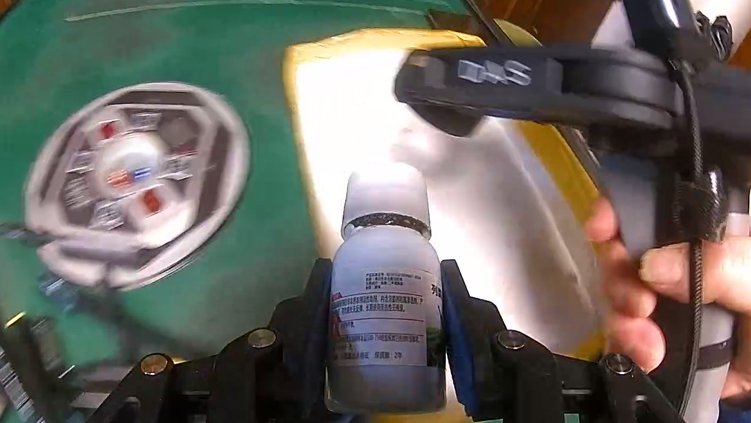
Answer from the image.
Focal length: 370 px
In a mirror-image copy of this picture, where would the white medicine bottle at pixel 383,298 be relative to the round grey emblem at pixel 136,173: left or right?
Left
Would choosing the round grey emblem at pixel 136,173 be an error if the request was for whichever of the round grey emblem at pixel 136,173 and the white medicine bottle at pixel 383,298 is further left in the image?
No
